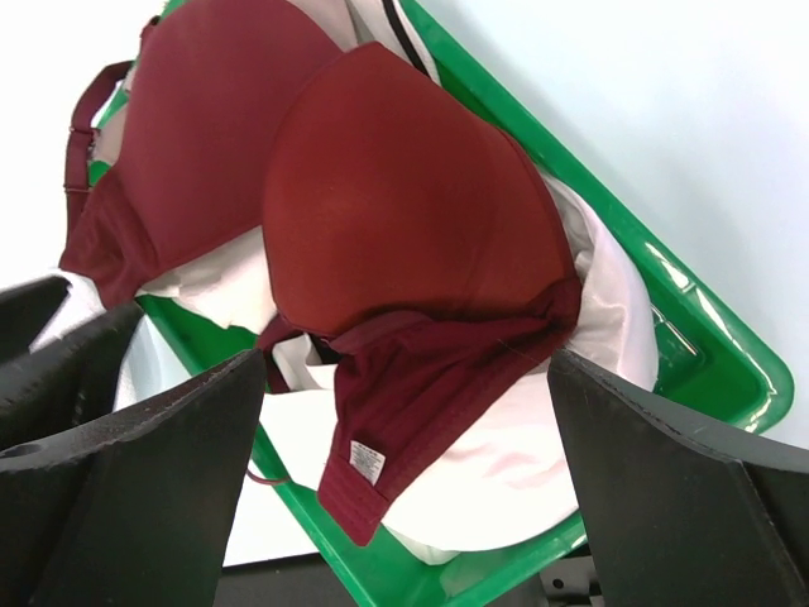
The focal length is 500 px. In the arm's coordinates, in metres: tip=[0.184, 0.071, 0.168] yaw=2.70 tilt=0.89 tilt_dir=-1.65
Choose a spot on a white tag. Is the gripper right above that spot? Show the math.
White tag: at (369, 462)
Spot straight below the gripper: (457, 341)
Error right in the picture ≈ -0.041 m
Error up in the picture ≈ -0.056 m
Picture right, in the arm's axes = (cos(yaw), sin(yaw)) = (cos(2.70), sin(2.70)) = (-0.904, 0.427)
Picture up, in the arm's axes = (-sin(yaw), cos(yaw)) = (-0.427, -0.904)
Move = error right × picture right + error up × picture up = -0.041 × (-0.904, 0.427) + (-0.056) × (-0.427, -0.904) = (0.061, 0.033) m
New position = tip + move = (0.184, 0.071) + (0.061, 0.033) = (0.245, 0.104) m
Length of the move = √(0.061² + 0.033²) = 0.069 m
Lined up (within 0.02 m)? 0.069 ≥ 0.02, so no
